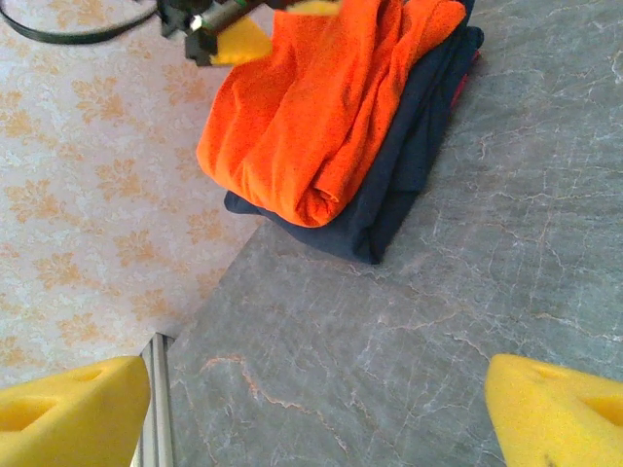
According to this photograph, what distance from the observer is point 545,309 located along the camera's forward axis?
0.652 feet

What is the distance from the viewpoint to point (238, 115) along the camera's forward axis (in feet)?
1.04

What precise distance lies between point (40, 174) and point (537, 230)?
19.36 inches

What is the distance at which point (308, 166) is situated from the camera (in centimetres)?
26.4

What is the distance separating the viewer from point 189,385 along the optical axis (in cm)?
42.9

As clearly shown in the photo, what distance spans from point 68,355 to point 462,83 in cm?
60.0

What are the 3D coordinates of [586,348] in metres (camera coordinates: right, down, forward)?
(0.128, 0.056, 0.178)

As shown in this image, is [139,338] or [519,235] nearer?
[519,235]

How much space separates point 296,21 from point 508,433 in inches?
14.13

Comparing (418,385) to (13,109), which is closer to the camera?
(418,385)

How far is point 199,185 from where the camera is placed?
503 mm

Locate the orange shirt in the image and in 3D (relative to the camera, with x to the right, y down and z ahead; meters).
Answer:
[311,108], at (-0.003, -0.093, 0.290)

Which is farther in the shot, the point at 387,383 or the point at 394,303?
the point at 394,303

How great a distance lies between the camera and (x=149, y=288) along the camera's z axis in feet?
1.76

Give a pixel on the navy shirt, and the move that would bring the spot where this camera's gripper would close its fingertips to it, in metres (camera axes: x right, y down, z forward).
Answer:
(409,165), offset (0.073, -0.085, 0.202)

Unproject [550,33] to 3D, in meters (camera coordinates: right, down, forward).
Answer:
(0.177, -0.149, 0.284)

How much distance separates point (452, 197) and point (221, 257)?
0.37 metres

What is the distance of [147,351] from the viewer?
559 millimetres

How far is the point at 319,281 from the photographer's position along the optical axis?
1.135 ft
